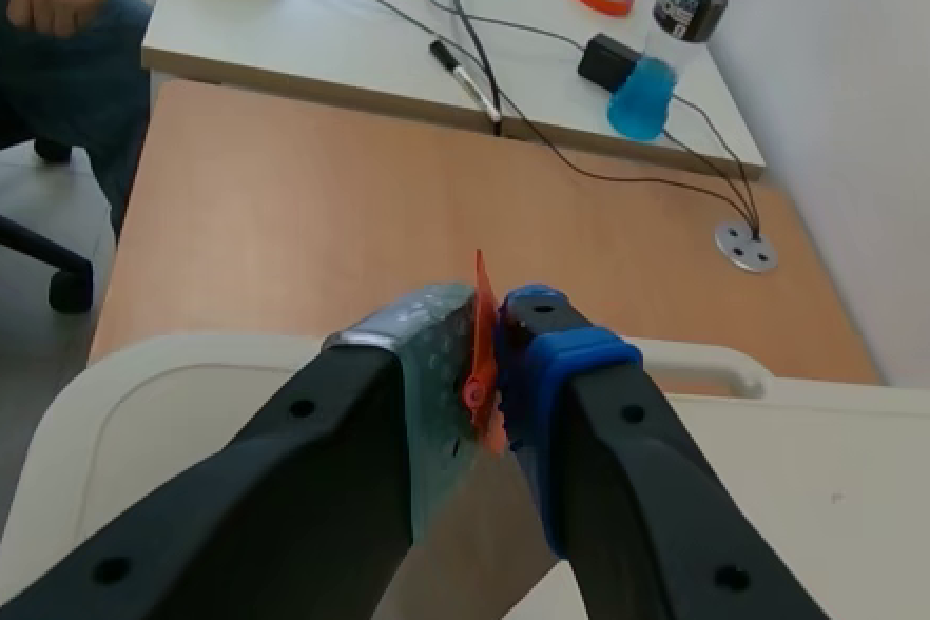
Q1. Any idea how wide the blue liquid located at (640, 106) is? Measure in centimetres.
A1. Something like 6 cm.

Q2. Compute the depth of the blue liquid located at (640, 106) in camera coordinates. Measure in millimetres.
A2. The blue liquid located at (640, 106) sits about 926 mm away.

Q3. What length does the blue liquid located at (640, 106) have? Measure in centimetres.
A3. That's around 9 cm.

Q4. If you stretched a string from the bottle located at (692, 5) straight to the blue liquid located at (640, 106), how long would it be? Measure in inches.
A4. Around 5 in.

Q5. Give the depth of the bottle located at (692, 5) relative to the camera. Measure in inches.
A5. Somewhere near 33 in.

